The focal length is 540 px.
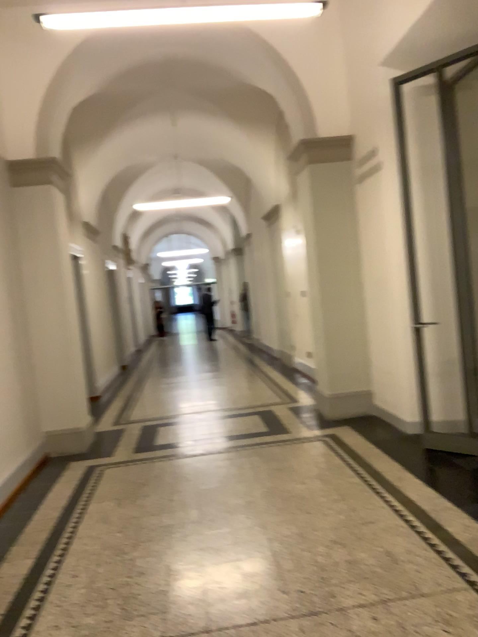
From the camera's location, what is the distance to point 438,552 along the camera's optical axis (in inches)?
111

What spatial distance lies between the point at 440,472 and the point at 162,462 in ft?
7.84

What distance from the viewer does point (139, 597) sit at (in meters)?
2.67

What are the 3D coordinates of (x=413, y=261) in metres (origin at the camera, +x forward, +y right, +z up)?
(4.53, 1.46, 0.47)

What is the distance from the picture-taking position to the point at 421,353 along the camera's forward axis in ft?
15.2

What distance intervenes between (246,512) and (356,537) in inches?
31.8

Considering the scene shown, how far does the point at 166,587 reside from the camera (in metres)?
2.74

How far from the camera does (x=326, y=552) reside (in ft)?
9.60

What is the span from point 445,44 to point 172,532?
3.99m

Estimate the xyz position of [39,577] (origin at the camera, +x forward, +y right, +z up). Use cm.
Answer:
(298, -111, -145)

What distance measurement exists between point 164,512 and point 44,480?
1.47 metres

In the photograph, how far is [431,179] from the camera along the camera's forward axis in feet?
15.4

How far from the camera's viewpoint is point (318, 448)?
488cm

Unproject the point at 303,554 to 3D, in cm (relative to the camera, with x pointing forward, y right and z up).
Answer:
(293, 35, -130)

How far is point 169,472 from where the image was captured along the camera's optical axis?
181 inches

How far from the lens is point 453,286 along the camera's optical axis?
4645mm
